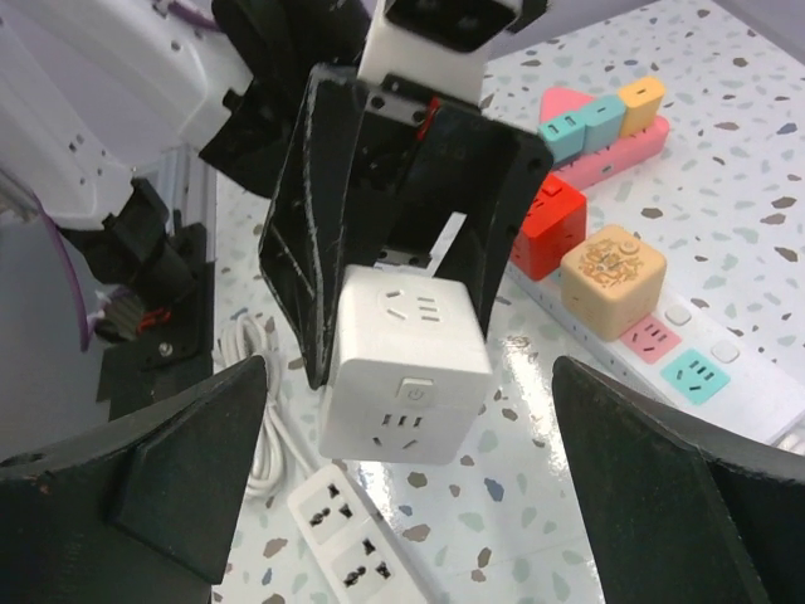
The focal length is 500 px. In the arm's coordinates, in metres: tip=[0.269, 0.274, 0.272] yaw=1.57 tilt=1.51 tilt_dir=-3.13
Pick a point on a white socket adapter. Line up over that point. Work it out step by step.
White socket adapter: pixel (409, 384)
Where the gripper would land: (442, 439)
Error right in the image ≈ -0.005 m
Error up in the image ≈ 0.008 m
Image right, in the arm's axes = (cos(yaw), sin(yaw)) = (cos(1.57), sin(1.57)) = (0.001, 1.000)
Image up, in the arm's axes = (-sin(yaw), cos(yaw)) = (-1.000, 0.001)
Move = error right × image right + error up × image up = -0.005 × (0.001, 1.000) + 0.008 × (-1.000, 0.001) = (-0.008, -0.005) m
Target = tip + move = (0.269, 0.274) + (-0.008, -0.005) = (0.261, 0.269) m
Distance to move = √((-0.008)² + (-0.005)²) = 0.009 m
Already lined up (within 0.02 m)? 0.009 < 0.02, so yes
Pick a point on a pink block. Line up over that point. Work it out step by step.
Pink block: pixel (633, 150)
Where the gripper would land: (442, 439)
Error right in the image ≈ 0.178 m
Error up in the image ≈ 0.348 m
Image right, in the arm's axes = (cos(yaw), sin(yaw)) = (cos(1.57), sin(1.57)) = (0.001, 1.000)
Image up, in the arm's axes = (-sin(yaw), cos(yaw)) = (-1.000, 0.001)
Move = error right × image right + error up × image up = 0.178 × (0.001, 1.000) + 0.348 × (-1.000, 0.001) = (-0.348, 0.178) m
Target = tip + move = (0.269, 0.274) + (-0.348, 0.178) = (-0.079, 0.452) m
Distance to move = √((-0.348)² + 0.178²) = 0.391 m
Already lined up (within 0.02 m)? 0.391 ≥ 0.02, so no
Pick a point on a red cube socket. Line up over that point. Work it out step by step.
Red cube socket: pixel (555, 225)
Where the gripper would land: (442, 439)
Error right in the image ≈ 0.078 m
Error up in the image ≈ 0.207 m
Image right, in the arm's axes = (cos(yaw), sin(yaw)) = (cos(1.57), sin(1.57)) = (0.001, 1.000)
Image up, in the arm's axes = (-sin(yaw), cos(yaw)) = (-1.000, 0.001)
Move = error right × image right + error up × image up = 0.078 × (0.001, 1.000) + 0.207 × (-1.000, 0.001) = (-0.207, 0.078) m
Target = tip + move = (0.269, 0.274) + (-0.207, 0.078) = (0.062, 0.352) m
Distance to move = √((-0.207)² + 0.078²) = 0.221 m
Already lined up (within 0.02 m)? 0.221 ≥ 0.02, so no
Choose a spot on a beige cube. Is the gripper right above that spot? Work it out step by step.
Beige cube: pixel (613, 273)
Where the gripper would land: (442, 439)
Error right in the image ≈ 0.109 m
Error up in the image ≈ 0.152 m
Image right, in the arm's axes = (cos(yaw), sin(yaw)) = (cos(1.57), sin(1.57)) = (0.001, 1.000)
Image up, in the arm's axes = (-sin(yaw), cos(yaw)) = (-1.000, 0.001)
Move = error right × image right + error up × image up = 0.109 × (0.001, 1.000) + 0.152 × (-1.000, 0.001) = (-0.152, 0.109) m
Target = tip + move = (0.269, 0.274) + (-0.152, 0.109) = (0.117, 0.383) m
Distance to move = √((-0.152)² + 0.109²) = 0.187 m
Lined up (within 0.02 m)? 0.187 ≥ 0.02, so no
